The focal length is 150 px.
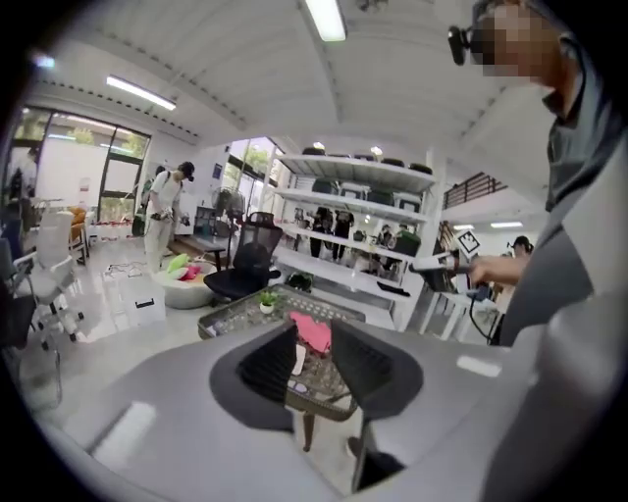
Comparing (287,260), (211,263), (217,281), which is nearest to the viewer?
(217,281)

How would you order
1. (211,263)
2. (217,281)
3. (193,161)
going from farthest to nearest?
(193,161) → (211,263) → (217,281)

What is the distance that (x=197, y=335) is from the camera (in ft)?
3.165

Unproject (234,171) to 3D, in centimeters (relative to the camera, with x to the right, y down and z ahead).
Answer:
(-295.2, -281.9, 453.7)

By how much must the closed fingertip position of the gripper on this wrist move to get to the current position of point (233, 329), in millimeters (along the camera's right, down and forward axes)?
(-328, 258, 372)

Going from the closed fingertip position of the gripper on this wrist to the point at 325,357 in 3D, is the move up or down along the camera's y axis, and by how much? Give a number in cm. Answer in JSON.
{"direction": "down", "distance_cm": 34.8}

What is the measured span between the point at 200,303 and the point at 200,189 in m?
3.657

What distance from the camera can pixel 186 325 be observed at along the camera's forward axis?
1.016 metres

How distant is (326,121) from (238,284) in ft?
8.424

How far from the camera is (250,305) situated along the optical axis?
676mm

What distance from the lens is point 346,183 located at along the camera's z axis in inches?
64.79

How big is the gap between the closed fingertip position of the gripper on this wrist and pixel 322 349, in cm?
50.5

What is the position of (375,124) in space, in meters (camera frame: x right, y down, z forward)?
(0.862, -1.834, 1.681)

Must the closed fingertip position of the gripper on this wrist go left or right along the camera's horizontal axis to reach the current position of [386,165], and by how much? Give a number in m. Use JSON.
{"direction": "right", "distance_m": 0.709}

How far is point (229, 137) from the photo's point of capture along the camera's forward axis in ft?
8.425

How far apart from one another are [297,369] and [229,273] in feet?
4.323

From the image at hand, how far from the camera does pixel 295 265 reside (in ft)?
5.488

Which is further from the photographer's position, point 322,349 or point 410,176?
point 410,176

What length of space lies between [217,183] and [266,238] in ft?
13.094

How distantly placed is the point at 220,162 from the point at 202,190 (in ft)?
3.733

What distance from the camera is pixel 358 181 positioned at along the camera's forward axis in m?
1.911

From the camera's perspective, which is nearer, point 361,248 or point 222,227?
point 361,248

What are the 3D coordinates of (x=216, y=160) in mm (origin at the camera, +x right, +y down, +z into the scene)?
(-3050, -2729, 3595)

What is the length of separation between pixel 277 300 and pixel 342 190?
4.584ft

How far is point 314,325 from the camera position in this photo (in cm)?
60.6

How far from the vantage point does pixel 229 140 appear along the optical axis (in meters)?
2.639

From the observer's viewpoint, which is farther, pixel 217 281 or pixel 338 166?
pixel 338 166
